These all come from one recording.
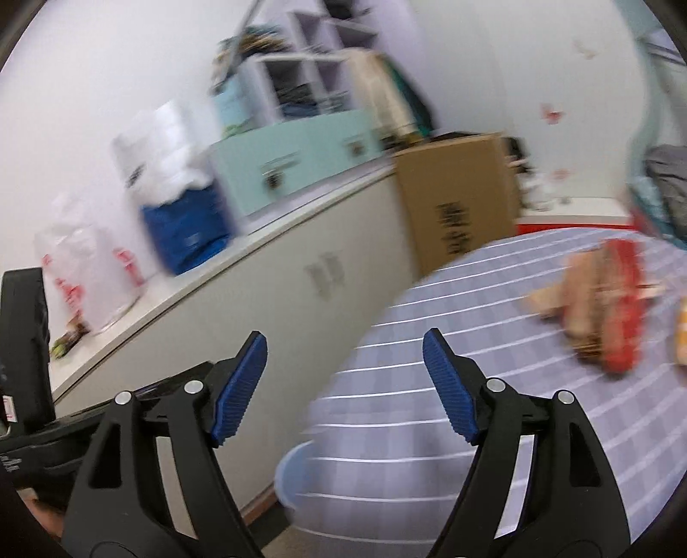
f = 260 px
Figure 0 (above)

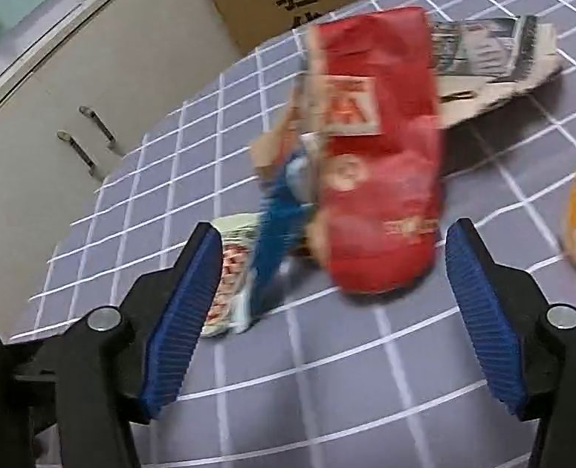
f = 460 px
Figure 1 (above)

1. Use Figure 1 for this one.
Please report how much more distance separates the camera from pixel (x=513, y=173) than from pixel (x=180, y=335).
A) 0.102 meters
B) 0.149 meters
A
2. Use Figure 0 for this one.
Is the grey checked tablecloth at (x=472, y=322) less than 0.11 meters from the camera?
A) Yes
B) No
B
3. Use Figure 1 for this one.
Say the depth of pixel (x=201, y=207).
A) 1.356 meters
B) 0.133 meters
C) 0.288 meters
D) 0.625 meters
C
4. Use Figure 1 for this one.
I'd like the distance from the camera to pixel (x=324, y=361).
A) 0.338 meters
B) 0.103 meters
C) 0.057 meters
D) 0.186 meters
D
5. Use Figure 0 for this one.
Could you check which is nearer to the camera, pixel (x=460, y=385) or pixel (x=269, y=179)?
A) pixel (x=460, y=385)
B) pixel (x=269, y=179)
A
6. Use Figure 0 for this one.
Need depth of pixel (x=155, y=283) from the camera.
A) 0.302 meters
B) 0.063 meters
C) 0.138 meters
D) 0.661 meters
D
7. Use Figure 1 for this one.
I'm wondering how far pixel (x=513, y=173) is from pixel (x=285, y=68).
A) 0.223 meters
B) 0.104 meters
A
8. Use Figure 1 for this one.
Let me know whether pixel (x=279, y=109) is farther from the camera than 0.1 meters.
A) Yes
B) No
A
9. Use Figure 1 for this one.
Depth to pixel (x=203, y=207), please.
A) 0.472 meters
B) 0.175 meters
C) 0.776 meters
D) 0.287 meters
D
